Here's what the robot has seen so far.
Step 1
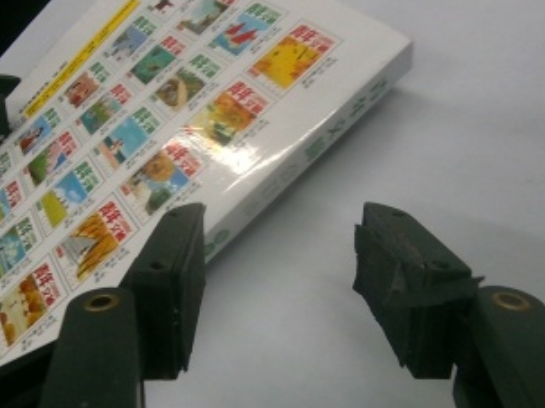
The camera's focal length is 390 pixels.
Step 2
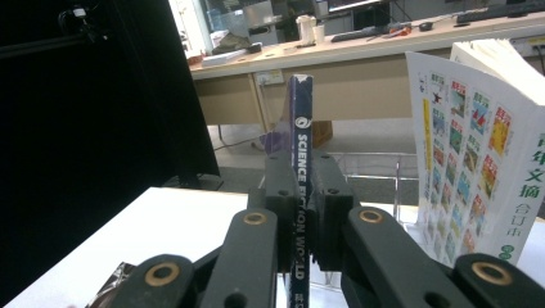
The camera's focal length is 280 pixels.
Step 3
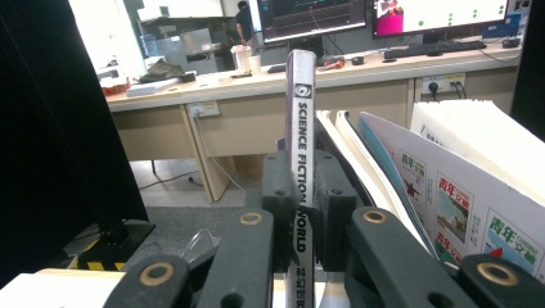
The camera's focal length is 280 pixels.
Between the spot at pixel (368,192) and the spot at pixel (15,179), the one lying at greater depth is the spot at pixel (15,179).
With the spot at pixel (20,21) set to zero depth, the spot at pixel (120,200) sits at 40.8 cm.
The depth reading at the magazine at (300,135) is 9.2 cm.
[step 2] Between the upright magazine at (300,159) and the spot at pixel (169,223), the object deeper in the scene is the spot at pixel (169,223).
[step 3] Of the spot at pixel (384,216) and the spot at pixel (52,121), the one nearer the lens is the spot at pixel (384,216).
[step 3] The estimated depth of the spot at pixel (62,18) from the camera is 112.2 cm.
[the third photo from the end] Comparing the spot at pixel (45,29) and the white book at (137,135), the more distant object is the spot at pixel (45,29).
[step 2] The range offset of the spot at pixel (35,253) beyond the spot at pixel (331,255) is 108.7 cm.
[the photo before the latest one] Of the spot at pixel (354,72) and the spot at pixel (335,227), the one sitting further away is the spot at pixel (354,72).
